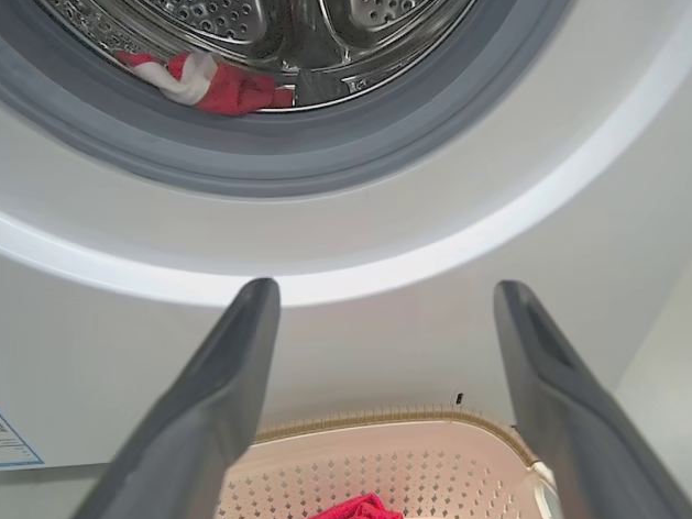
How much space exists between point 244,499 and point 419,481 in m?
0.127

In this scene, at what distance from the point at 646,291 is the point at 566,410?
0.353 m

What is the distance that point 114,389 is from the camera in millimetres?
407

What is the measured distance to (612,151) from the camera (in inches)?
11.07

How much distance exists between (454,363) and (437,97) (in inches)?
8.54

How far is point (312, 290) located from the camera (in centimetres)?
35.2

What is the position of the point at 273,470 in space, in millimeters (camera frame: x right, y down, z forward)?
(-49, 146, 391)

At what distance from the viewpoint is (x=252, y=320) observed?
93 mm

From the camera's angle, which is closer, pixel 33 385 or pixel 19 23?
pixel 19 23

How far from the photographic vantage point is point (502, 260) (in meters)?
0.333

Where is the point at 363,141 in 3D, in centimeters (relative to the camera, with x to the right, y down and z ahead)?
(1.0, -6.3, 29.0)

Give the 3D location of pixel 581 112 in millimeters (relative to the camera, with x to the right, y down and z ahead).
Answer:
(129, -79, 278)

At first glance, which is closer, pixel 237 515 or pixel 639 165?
pixel 639 165

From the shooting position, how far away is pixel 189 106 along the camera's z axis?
1.037 feet

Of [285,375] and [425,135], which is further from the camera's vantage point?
[285,375]

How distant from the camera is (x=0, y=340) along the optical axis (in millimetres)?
363

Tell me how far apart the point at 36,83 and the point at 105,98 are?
0.032 metres

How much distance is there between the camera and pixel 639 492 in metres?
0.057

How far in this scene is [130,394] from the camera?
41.2 centimetres

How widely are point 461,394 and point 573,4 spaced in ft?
1.018

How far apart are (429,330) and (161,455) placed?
1.055 feet
